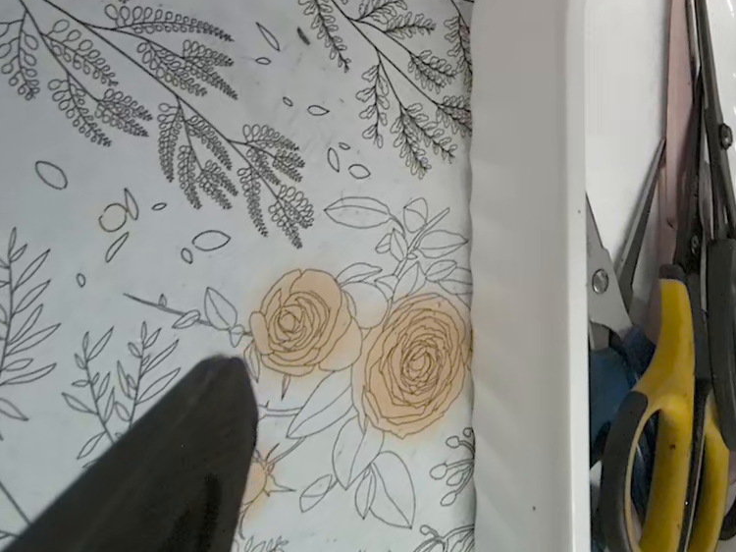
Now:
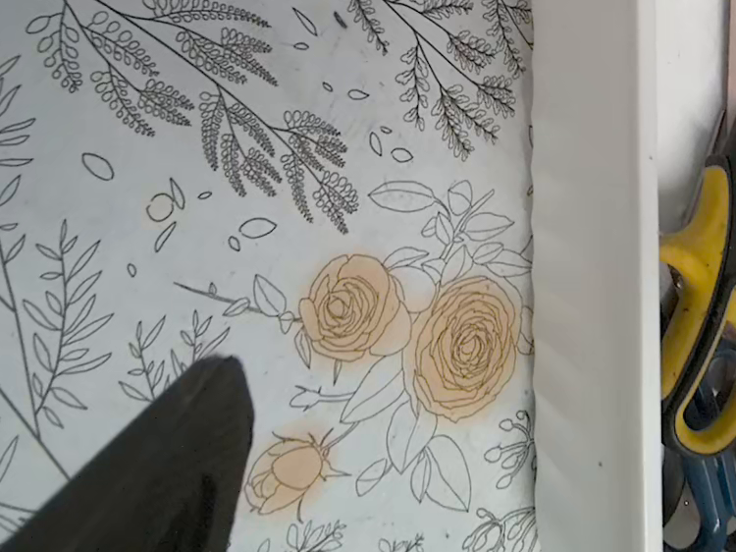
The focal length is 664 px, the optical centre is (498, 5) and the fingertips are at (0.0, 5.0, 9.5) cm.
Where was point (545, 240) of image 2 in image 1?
[489, 264]
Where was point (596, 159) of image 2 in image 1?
[545, 182]
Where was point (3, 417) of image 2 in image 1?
out of view
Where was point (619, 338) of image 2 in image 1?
[553, 374]
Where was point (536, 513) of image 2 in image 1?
[475, 535]
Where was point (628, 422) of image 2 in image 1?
[559, 461]
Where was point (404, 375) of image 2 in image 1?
[353, 391]
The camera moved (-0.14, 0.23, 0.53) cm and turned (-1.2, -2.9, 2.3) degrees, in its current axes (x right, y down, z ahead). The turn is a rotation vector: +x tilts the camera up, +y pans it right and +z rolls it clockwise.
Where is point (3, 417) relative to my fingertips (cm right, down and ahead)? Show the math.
In image 1: out of view, so can't triangulate
Estimated depth ≈ 13.5 cm
Right of the camera ≈ -10.1 cm
Down from the camera ≈ 7.9 cm
Offset = (right, down, depth) - fingertips = (-10.1, 7.9, 13.5) - (0.0, 5.0, 9.5) = (-10.1, 2.9, 4.0) cm
Between the fingers? no
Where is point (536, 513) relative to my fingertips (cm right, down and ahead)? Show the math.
In image 1: (475, 535)
Lens distortion: small
Without the rotation = (475, 535) rotated by (1.2, 2.9, -2.3) degrees = (529, 513)
Parallax in x = 529 - 536 = -7 px, too small to triangulate
Estimated depth ≈ 19.6 cm
Right of the camera ≈ 1.1 cm
Down from the camera ≈ 14.0 cm
Offset = (right, down, depth) - fingertips = (1.1, 14.0, 19.6) - (0.0, 5.0, 9.5) = (1.1, 9.0, 10.1) cm
Between the fingers? no
